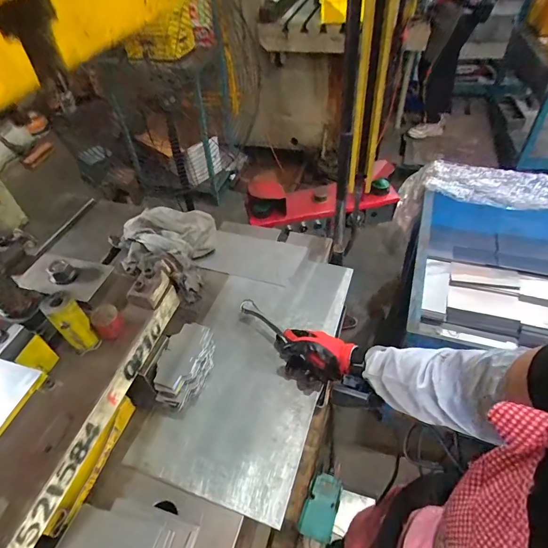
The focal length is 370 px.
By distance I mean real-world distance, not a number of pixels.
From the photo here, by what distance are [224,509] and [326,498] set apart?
77.2 cm

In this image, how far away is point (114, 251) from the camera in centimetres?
95.6

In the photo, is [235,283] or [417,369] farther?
[235,283]

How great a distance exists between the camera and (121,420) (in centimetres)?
57.9

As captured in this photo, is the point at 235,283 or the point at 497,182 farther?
the point at 497,182

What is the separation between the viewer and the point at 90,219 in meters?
1.006

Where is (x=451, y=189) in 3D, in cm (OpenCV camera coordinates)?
(76.9, -36.5, 159.7)

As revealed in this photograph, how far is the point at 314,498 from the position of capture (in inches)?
45.50

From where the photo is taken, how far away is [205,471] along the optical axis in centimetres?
56.0

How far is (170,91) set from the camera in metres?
1.345

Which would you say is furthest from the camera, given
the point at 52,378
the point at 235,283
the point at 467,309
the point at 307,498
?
the point at 467,309

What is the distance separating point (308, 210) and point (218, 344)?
810 millimetres

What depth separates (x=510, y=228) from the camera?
1.658 metres

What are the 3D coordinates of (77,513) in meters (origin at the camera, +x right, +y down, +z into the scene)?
(-0.269, 0.329, 0.504)

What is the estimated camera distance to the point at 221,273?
838 millimetres

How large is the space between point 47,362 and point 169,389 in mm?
176

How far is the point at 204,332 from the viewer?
25.08 inches

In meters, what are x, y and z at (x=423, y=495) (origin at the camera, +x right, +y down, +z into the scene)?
(0.177, 0.262, 0.436)

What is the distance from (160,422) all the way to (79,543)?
181 mm

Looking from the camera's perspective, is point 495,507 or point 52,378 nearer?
point 495,507

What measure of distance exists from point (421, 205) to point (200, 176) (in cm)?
151.9

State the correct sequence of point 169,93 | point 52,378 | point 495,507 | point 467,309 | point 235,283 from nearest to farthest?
point 495,507
point 52,378
point 235,283
point 169,93
point 467,309

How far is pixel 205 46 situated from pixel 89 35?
2.628 m
